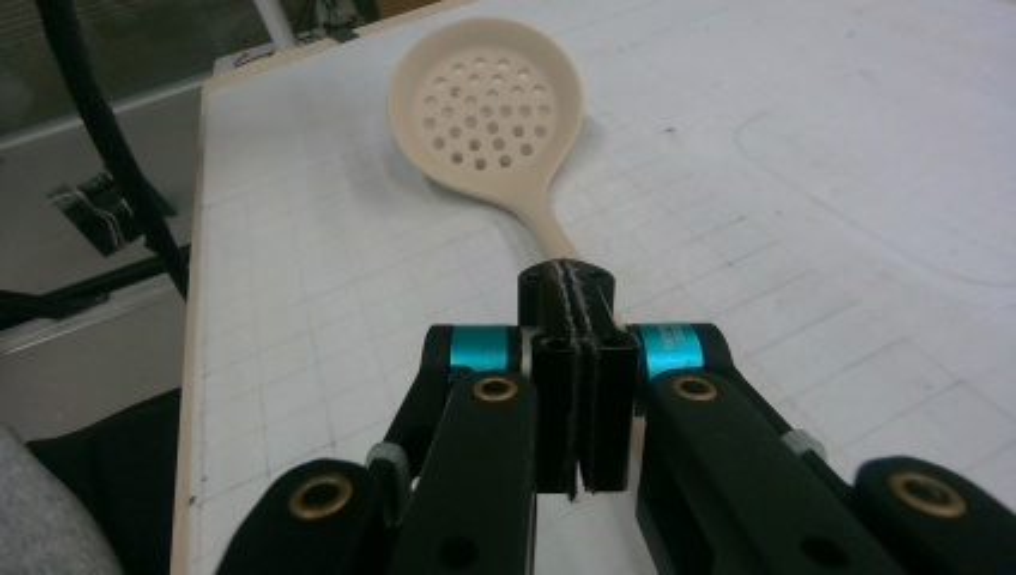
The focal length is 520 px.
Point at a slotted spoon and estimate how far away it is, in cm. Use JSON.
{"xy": [485, 92], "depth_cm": 26.9}
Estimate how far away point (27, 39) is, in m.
2.034
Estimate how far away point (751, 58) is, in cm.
31.9
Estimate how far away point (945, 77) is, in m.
0.268
